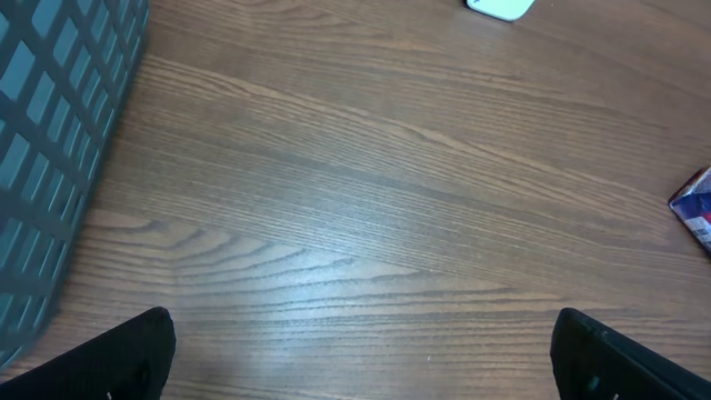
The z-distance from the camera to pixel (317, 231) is thirty-five centimetres.
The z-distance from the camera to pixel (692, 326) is forty-four centimetres.
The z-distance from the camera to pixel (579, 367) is eight centimetres.
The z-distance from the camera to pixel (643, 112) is fifty-four centimetres.
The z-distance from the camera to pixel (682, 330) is forty-three centimetres.
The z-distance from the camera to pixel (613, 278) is forty-three centimetres.
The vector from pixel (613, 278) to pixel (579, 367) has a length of forty-four centimetres.
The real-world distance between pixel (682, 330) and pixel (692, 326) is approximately two centimetres.
